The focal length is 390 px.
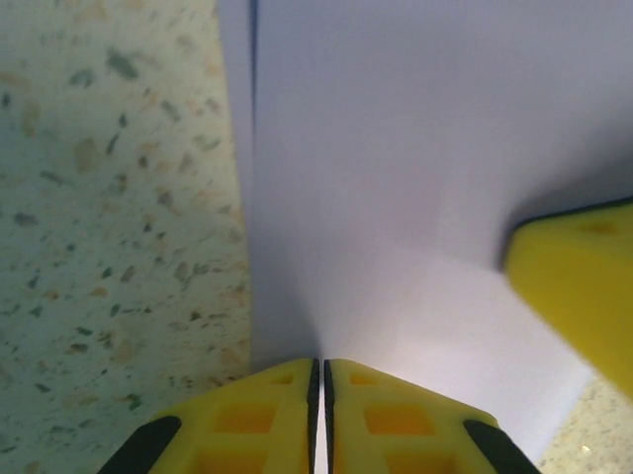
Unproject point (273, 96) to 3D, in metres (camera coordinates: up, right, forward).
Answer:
(0.026, -0.008, 0.070)

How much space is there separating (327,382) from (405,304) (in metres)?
0.030

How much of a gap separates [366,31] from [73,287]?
0.070 metres

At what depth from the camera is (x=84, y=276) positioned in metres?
0.064

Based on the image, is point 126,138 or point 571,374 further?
point 571,374

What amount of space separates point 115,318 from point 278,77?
5.2 centimetres

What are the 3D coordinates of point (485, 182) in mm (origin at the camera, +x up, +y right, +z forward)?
(14, 44, 100)

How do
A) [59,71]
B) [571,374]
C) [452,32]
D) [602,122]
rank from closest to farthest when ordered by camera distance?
[59,71]
[452,32]
[602,122]
[571,374]

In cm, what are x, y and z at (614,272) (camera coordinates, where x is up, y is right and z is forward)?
(-0.6, 4.9, 6.3)

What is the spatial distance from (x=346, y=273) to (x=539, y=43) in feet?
0.239

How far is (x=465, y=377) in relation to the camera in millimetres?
126

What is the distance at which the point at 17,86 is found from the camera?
0.176 ft

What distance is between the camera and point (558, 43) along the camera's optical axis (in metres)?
0.095

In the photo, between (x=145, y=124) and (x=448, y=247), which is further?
(x=448, y=247)

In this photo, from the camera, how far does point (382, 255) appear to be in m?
0.093

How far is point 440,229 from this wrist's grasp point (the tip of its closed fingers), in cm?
4.8

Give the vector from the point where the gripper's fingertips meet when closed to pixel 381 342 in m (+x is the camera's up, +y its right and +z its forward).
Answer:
(0.006, 0.016, 0.009)

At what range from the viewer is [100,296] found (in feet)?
0.218

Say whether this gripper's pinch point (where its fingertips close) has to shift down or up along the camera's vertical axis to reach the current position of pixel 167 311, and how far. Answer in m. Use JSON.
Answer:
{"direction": "up", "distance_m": 0.020}

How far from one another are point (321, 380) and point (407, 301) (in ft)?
0.099

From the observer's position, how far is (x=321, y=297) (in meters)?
0.088

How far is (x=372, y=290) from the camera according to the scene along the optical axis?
9.5 cm

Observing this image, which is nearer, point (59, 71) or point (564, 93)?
point (59, 71)

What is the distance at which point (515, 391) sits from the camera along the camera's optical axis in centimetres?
14.5

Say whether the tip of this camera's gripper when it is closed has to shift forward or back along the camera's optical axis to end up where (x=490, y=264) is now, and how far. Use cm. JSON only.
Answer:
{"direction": "forward", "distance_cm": 2.0}

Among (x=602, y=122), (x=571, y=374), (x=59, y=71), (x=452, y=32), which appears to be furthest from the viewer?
(x=571, y=374)
